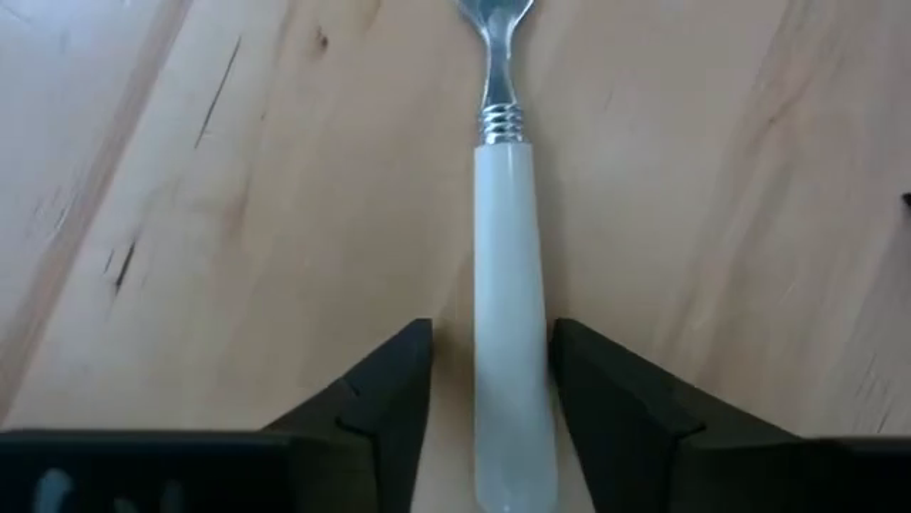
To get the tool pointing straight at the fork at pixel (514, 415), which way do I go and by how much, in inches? I'd say 0.0 inches right and 0.1 inches down.
